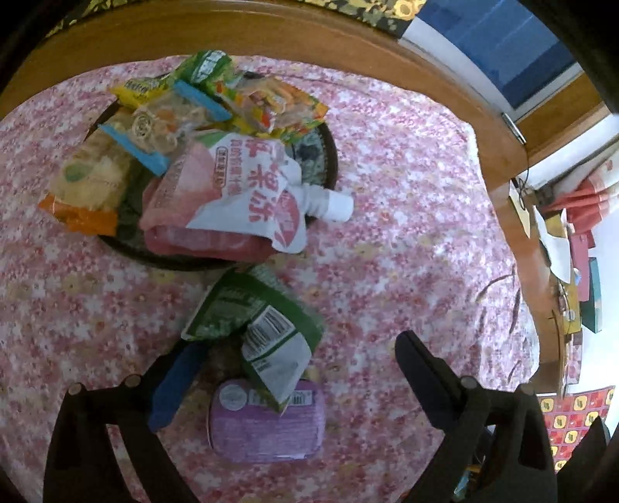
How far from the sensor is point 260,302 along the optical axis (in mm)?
89

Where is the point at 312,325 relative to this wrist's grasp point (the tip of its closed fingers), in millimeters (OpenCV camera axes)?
(5, -10, -37)

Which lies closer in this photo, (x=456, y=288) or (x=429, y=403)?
(x=429, y=403)

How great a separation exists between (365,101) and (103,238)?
244mm

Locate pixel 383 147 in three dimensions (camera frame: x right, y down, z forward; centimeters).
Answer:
(7.9, -10.8, 19.2)

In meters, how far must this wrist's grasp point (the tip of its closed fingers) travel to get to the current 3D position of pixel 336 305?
0.025

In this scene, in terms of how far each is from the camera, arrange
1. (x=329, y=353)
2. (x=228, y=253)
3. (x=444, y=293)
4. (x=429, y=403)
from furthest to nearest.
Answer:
(x=444, y=293)
(x=329, y=353)
(x=228, y=253)
(x=429, y=403)

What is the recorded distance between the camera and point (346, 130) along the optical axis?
18.0cm

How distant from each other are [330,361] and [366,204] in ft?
0.357

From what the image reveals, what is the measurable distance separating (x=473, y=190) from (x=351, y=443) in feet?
1.027

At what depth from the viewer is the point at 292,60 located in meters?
0.163

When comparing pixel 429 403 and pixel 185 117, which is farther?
pixel 185 117

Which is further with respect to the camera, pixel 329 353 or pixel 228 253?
pixel 329 353

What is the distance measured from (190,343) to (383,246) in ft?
0.438

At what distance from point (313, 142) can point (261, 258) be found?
102 mm

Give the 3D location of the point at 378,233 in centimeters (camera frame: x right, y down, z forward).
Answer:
(5.6, -2.2, 15.9)

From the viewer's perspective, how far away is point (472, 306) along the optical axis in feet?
0.567

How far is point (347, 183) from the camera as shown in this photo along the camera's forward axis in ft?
0.529

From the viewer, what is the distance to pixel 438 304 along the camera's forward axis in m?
0.159

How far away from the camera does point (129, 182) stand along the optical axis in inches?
3.50

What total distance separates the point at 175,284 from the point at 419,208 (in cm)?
19.3

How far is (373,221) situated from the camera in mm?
160

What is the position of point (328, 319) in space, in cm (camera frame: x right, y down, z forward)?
(1.6, 3.1, 13.0)

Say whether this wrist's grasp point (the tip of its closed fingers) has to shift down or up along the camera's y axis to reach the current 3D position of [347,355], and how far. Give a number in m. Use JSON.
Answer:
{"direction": "down", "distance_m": 0.019}

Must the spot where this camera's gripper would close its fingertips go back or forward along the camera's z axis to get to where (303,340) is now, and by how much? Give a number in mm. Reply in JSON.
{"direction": "back", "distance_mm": 40}

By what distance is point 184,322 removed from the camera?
10.4 centimetres

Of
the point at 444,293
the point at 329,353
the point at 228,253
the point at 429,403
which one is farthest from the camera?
the point at 444,293
